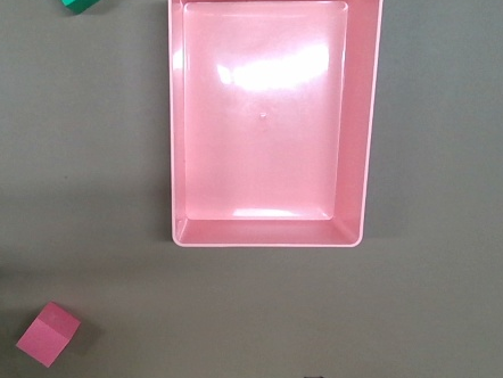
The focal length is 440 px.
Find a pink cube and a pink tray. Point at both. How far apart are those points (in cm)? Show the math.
Pink cube: at (49, 333), depth ≈ 65.1 cm
Pink tray: at (274, 48), depth ≈ 59.4 cm
Offset across the image ≈ 51.5 cm
Depth offset = 65.1 - 59.4 = 5.7 cm
Straight-line distance = √(offset across the image² + depth offset²) = √(51.5² + 5.7²) = 51.8 cm
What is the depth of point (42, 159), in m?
0.64
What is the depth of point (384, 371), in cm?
71.9
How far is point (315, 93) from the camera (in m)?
0.61
